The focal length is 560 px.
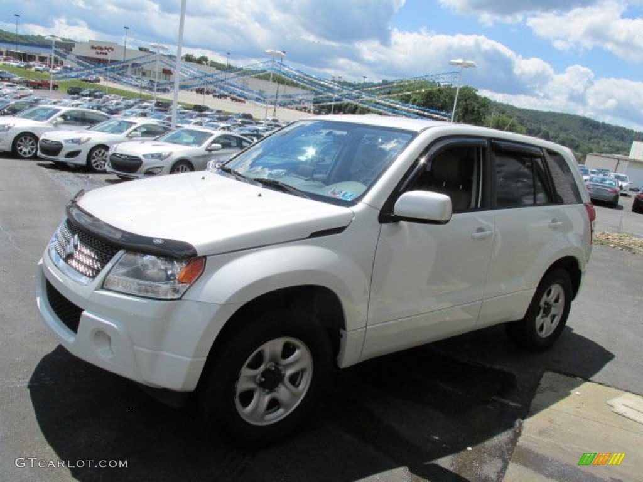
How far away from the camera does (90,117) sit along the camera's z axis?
17484mm

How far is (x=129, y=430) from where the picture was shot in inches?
124

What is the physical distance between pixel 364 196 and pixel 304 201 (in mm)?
366

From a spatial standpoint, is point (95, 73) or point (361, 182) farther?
point (95, 73)

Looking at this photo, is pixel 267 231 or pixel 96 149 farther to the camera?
pixel 96 149

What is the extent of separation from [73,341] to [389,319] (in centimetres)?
181

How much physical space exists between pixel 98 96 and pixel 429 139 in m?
72.7

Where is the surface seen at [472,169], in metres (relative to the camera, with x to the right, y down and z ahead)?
(1.11, -0.52, 4.11)

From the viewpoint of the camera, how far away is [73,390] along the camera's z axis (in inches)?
137

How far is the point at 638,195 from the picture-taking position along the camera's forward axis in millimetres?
25312

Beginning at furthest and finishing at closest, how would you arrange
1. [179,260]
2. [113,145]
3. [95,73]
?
[95,73] > [113,145] > [179,260]

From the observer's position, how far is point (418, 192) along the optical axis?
328 centimetres

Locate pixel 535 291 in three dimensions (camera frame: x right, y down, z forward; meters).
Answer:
(1.81, 0.43, 4.75)

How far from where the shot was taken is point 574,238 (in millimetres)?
4977

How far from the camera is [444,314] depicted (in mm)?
3877

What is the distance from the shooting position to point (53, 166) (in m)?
15.2

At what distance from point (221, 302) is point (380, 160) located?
5.06ft

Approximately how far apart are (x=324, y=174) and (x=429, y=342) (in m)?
1.40

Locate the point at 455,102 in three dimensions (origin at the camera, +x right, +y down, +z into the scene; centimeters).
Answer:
(578, -596, 2419)

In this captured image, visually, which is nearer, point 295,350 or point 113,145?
point 295,350

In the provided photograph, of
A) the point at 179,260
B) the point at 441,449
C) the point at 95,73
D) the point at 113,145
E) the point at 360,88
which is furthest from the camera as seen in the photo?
the point at 95,73

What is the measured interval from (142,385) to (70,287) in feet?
2.13

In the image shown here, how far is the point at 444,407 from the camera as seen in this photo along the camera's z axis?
3914 mm
